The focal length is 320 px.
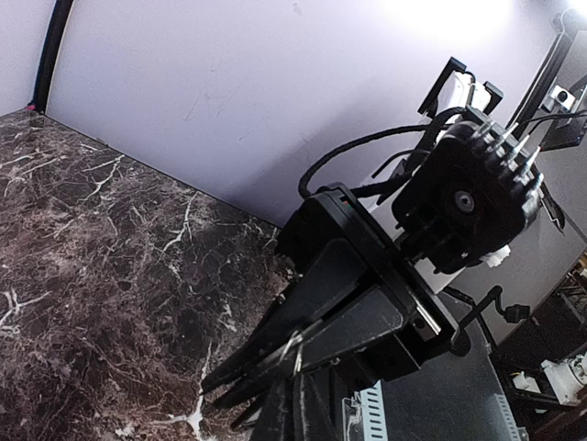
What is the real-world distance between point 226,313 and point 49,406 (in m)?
0.242

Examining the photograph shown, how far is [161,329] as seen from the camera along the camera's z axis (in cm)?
32.1

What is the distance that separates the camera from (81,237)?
1.170ft

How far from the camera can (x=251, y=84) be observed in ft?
1.852

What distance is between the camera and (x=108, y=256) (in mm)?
359

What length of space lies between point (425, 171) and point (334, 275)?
54 millimetres

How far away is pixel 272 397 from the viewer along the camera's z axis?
0.077 meters

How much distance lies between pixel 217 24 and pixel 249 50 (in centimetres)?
8.3

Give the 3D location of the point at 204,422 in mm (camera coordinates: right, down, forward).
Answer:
(-79, 193, 256)

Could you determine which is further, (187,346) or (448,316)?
(187,346)

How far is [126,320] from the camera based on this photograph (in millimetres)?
305

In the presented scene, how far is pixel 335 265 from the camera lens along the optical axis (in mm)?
124

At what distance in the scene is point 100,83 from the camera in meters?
0.569

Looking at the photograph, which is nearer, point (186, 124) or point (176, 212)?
point (176, 212)

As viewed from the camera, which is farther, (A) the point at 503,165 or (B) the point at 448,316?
(B) the point at 448,316

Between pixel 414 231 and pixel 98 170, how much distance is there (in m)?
0.544

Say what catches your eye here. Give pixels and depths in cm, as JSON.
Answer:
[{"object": "silvery key", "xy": [316, 333], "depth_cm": 11.0}]

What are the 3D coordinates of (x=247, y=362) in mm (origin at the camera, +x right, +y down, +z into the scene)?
(-13, 48, 100)
